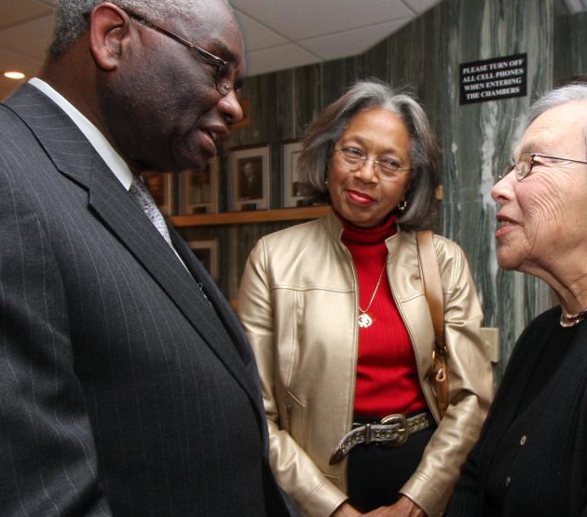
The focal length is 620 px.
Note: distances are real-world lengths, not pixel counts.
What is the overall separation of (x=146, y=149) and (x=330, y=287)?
33.6 inches

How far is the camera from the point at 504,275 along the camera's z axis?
9.55 feet

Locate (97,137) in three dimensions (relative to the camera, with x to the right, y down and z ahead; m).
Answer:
(-0.30, -0.18, 0.98)

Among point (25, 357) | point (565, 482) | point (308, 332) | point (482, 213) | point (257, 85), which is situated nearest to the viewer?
point (25, 357)

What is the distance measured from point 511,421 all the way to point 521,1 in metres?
2.38

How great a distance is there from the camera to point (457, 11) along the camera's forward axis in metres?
3.10

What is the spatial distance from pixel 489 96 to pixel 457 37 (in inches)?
14.0

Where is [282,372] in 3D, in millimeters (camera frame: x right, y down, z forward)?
(-28, 316, 1705)

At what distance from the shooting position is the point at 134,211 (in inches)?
36.6

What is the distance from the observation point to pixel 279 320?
174 centimetres

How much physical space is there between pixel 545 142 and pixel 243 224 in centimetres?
330

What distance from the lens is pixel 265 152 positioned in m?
4.37

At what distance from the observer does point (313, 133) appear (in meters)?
2.01

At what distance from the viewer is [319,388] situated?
65.7 inches

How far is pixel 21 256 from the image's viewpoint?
689 millimetres

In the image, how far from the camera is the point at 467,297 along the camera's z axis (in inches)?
72.8

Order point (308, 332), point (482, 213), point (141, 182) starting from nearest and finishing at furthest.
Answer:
point (141, 182) → point (308, 332) → point (482, 213)

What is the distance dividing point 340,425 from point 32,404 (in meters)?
1.10

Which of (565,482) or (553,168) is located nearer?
(565,482)

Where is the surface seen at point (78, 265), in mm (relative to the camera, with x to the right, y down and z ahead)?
(-259, 9, 775)

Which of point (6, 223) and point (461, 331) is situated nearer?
point (6, 223)

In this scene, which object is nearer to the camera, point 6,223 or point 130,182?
point 6,223

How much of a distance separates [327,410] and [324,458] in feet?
0.43
